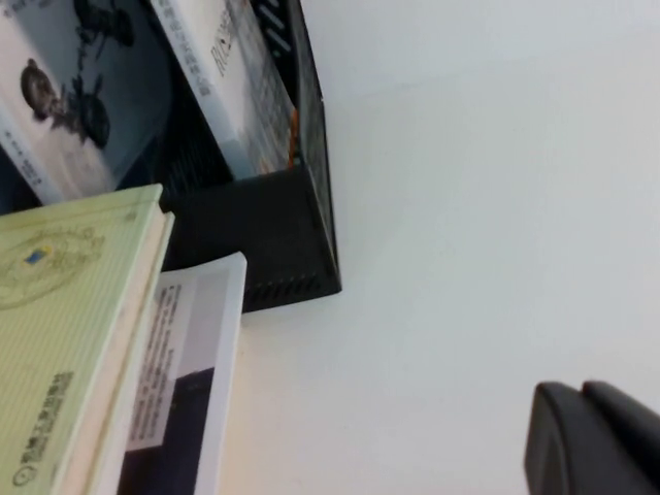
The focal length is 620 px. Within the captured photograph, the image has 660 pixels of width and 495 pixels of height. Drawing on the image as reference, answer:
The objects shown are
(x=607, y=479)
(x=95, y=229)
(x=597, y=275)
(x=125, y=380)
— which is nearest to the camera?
(x=607, y=479)

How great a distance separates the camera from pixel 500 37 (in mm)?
559

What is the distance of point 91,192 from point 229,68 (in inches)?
4.59

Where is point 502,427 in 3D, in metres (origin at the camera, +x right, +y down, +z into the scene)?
(0.081, 0.077, 0.293)

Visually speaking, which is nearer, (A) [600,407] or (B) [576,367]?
(A) [600,407]

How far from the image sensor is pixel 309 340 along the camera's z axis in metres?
0.362

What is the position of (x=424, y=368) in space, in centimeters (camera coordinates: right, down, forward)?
(5.1, 5.7, 32.9)

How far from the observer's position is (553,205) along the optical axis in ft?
1.334

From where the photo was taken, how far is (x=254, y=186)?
331mm

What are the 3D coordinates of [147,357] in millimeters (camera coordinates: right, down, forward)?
(-89, 48, 313)

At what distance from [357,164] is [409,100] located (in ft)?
0.336

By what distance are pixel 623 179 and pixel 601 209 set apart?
0.114ft

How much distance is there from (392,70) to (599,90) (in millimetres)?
176

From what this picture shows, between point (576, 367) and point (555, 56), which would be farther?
point (555, 56)

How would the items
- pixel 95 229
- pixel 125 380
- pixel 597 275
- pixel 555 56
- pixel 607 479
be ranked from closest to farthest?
pixel 607 479 < pixel 125 380 < pixel 95 229 < pixel 597 275 < pixel 555 56

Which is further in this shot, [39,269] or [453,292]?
[453,292]

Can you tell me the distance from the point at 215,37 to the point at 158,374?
0.668 feet

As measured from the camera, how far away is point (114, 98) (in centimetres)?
44.2

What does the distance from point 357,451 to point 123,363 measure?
0.388ft

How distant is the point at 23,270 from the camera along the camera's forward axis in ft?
0.930

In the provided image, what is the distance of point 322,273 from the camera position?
37.6 cm

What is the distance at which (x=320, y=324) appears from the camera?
370 mm

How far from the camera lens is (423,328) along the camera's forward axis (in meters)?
0.350
